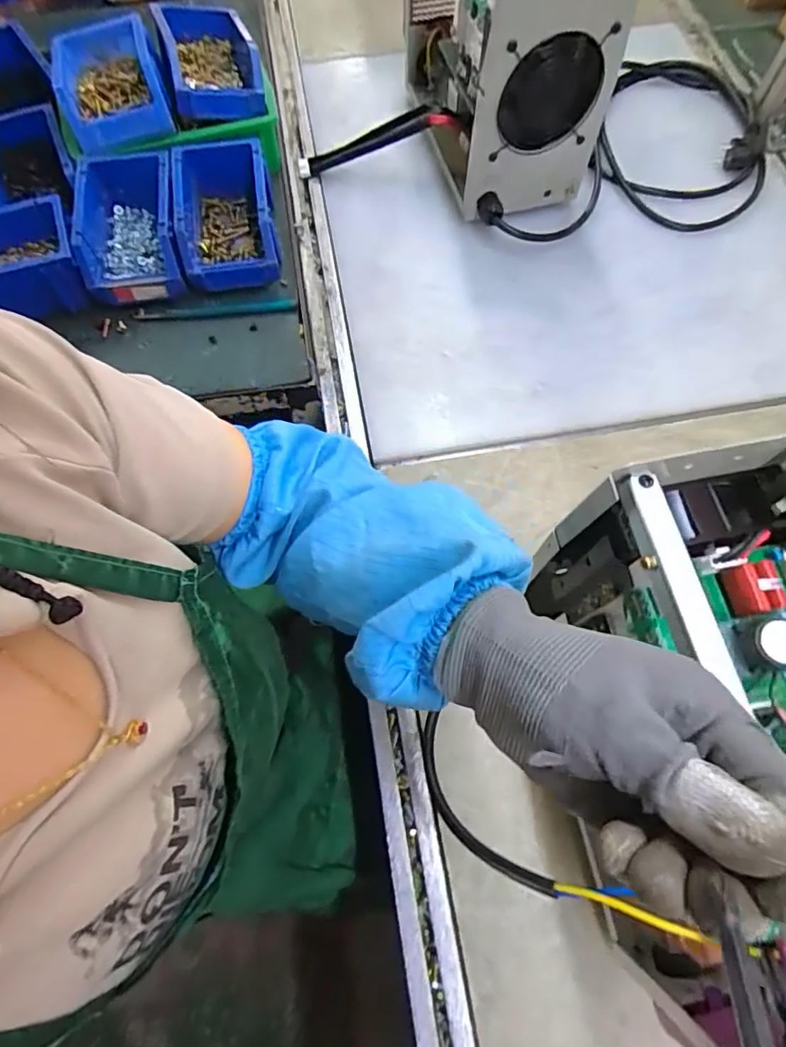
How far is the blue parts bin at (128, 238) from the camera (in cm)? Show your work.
Opposite edges: (128, 154), (128, 305)
True size ~ 17.0 cm
Apparent size = 305 - 154 = 151 px
Focal length ~ 530 px
Depth = focal length * true size / apparent size = 530 * 17.0 / 151 = 59.7 cm
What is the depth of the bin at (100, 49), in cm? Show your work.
Opposite edges: (91, 24), (126, 146)
True size ~ 14.6 cm
Apparent size = sqrt((126 - 91)**2 + (146 - 24)**2) = 127 px
Depth = focal length * true size / apparent size = 530 * 14.6 / 127 = 60.9 cm
